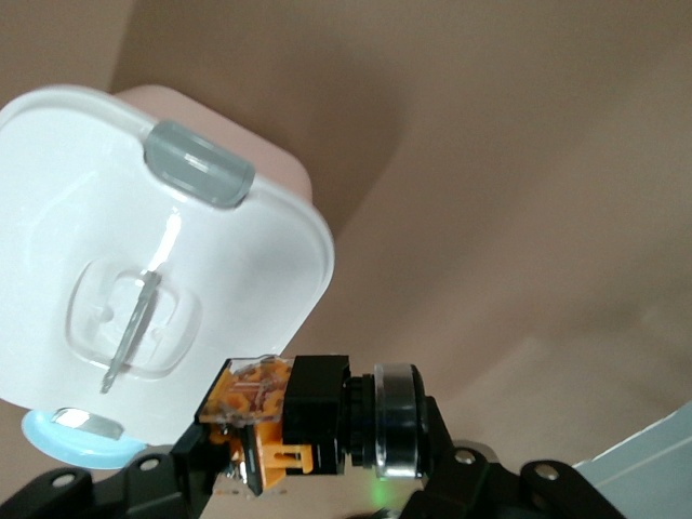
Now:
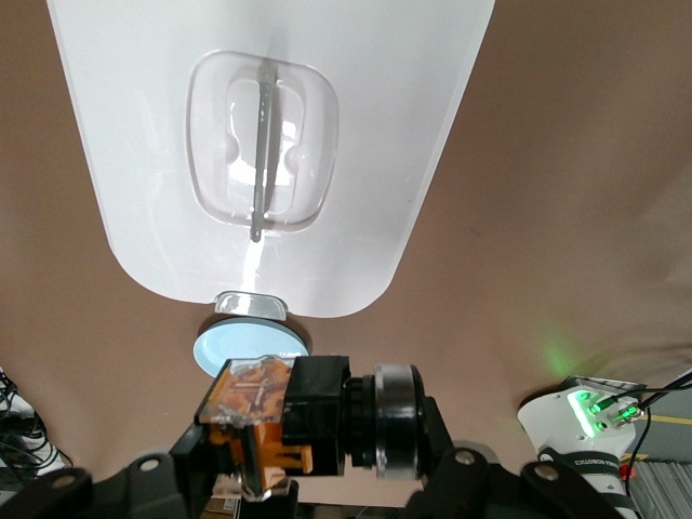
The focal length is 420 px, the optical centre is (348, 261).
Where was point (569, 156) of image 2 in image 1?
[405, 347]
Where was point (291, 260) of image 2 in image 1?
[138, 398]
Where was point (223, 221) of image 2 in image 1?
[84, 357]
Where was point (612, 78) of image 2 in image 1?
[441, 305]
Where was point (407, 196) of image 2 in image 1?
hidden
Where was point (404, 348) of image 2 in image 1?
hidden
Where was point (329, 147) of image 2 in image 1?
[190, 334]
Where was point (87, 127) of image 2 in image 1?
out of view
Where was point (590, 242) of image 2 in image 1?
hidden
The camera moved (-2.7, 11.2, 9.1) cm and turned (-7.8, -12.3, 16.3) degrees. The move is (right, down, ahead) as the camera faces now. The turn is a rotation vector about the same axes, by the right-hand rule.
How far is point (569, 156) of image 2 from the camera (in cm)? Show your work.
In image 1: (405, 347)
Lens distortion: small
With the camera's turn undone = (405, 347) rotated by (7.8, 12.3, -16.3) degrees = (513, 259)
Shift in y = 259 − 156 = 103 px
Pixels from centre = 259 − 261 = -2 px
Depth = (focal length × move down − pixels from centre × move ahead) ÷ shift = (420 × 11.2 − (-2) × 9.1) ÷ 103 = (4704 − (-18.2)) ÷ 103 = 4722.2 ÷ 103 = 45.8 cm
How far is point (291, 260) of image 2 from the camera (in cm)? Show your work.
In image 1: (138, 398)
Lens distortion: small
With the camera's turn undone = (138, 398) rotated by (7.8, 12.3, -16.3) degrees = (279, 366)
Shift in y = 366 − 260 = 106 px
Pixels from centre = 366 − 261 = 105 px
Depth = (focal length × move down − pixels from centre × move ahead) ÷ shift = (420 × 11.2 − 105 × 9.1) ÷ 106 = (4704 − 955.5) ÷ 106 = 3748.5 ÷ 106 = 35.4 cm
